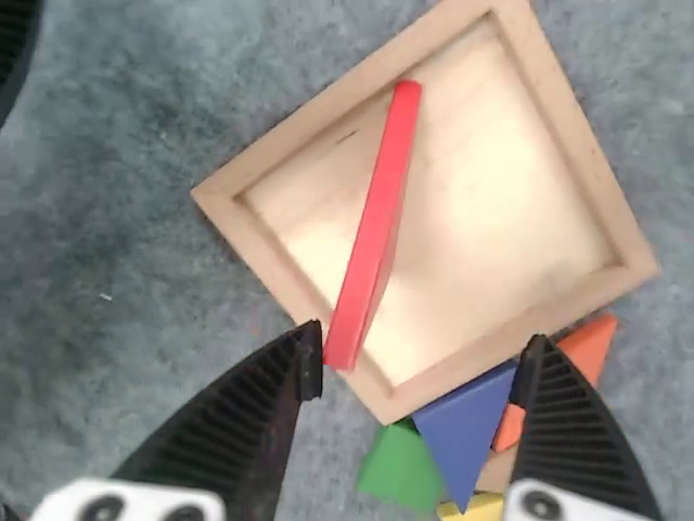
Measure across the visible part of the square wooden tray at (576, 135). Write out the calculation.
True span ≈ 12.4 cm
Opposite edges: (346, 73), (509, 357)
Apparent span = √((509 - 346)² + (357 - 73)²) = 327 px
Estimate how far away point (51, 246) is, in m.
0.183
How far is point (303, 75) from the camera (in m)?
0.167
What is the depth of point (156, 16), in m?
0.160
